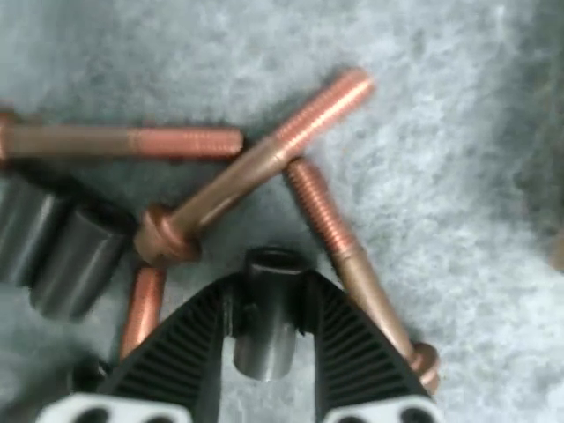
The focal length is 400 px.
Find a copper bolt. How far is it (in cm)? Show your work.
Pixel: (355, 270)
Endpoints: (290, 164), (435, 389)
Size in the image = √((435 - 290)² + (389 - 164)²) = 268 px
Real size ≈ 8.1 cm
Depth = focal length × real size / size in the image = 400 × 8.1 / 268 = 12.1 cm
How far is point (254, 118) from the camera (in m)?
0.110
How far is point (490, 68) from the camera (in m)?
0.104
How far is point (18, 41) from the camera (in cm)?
10.5
